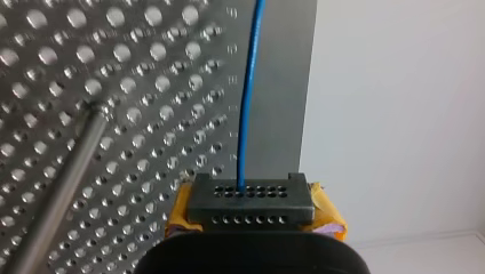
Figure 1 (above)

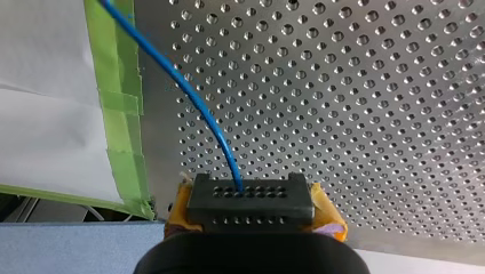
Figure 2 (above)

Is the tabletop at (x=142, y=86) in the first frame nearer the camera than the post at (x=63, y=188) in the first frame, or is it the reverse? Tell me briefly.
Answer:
the post
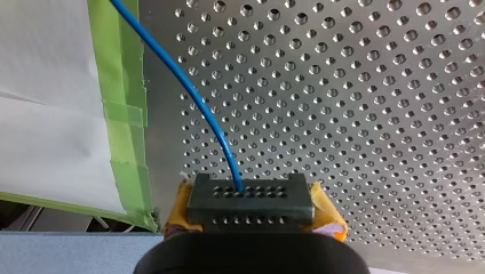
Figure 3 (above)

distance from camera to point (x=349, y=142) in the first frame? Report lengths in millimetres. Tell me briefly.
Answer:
Around 1075 millimeters.
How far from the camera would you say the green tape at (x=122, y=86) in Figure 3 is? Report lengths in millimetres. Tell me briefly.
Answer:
Somewhere near 320 millimeters.
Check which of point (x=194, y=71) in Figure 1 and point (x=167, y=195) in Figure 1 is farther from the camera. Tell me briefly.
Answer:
Point (x=167, y=195) in Figure 1 is the farther one.
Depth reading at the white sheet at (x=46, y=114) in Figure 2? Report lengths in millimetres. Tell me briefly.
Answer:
Roughly 383 millimeters.
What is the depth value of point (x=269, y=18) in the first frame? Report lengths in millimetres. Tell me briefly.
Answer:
I'd estimate 197 millimeters.
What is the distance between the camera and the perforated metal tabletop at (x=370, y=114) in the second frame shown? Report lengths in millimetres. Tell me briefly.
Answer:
328 millimeters from the camera.
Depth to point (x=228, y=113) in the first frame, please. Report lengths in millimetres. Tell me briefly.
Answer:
226 millimeters, roughly.
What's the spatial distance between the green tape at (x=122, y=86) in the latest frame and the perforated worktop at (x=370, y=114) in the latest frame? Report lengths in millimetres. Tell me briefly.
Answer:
I get 228 millimeters.
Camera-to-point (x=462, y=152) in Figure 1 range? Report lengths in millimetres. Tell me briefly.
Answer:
Close to 1170 millimeters.
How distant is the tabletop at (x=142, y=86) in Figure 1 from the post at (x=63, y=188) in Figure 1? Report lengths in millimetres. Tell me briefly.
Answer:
roughly 82 millimeters
